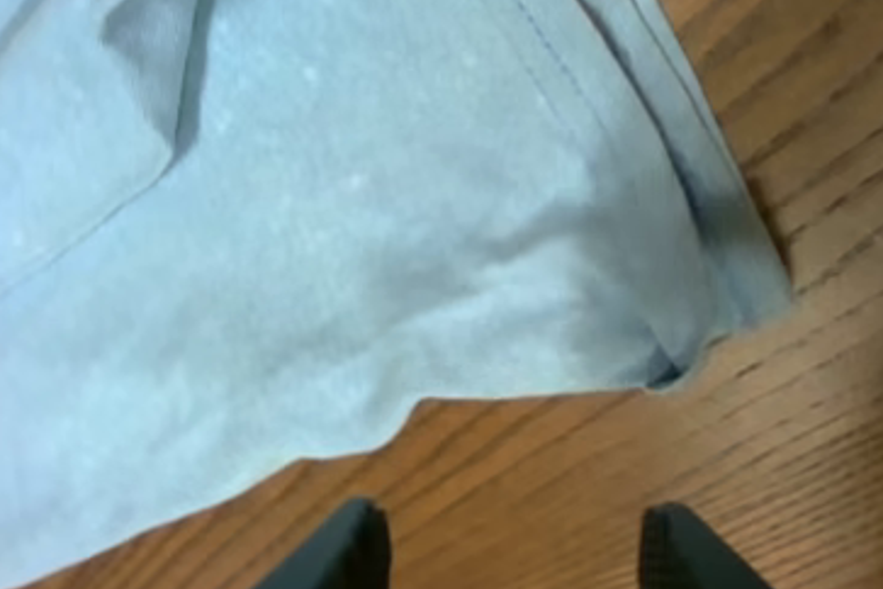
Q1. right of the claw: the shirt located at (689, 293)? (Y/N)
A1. Y

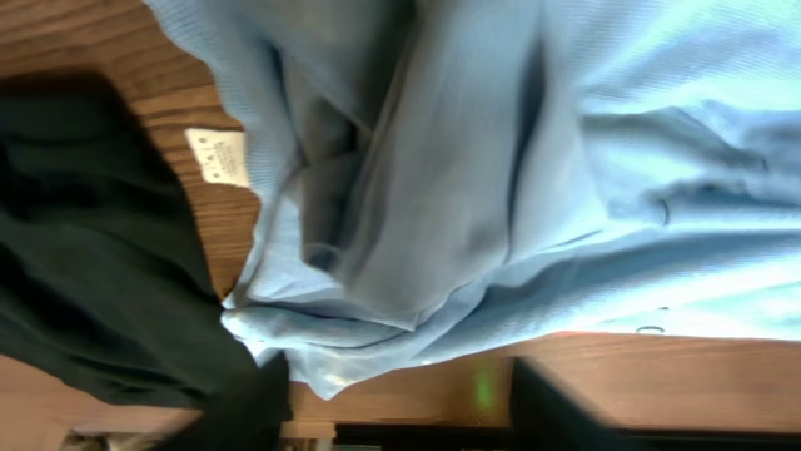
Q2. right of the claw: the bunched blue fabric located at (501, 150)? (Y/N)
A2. Y

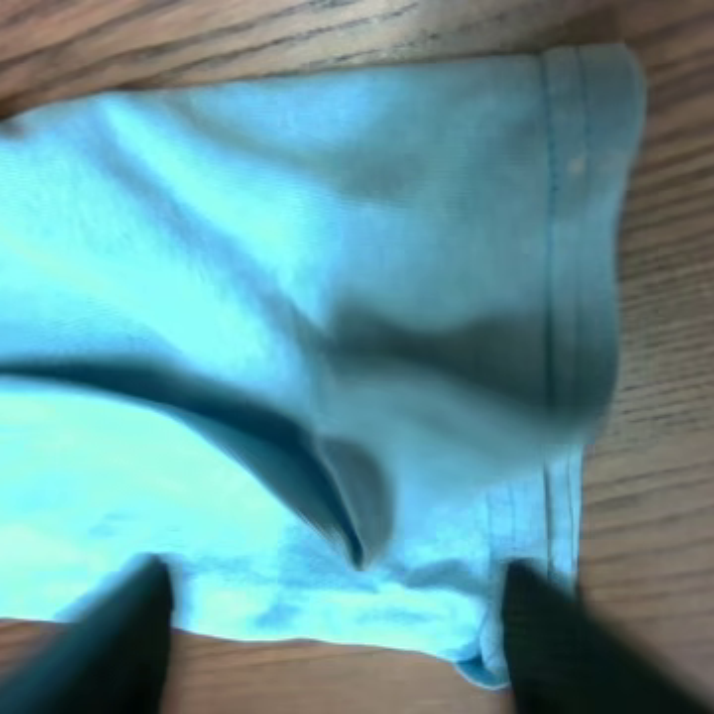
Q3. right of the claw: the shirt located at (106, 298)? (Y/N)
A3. N

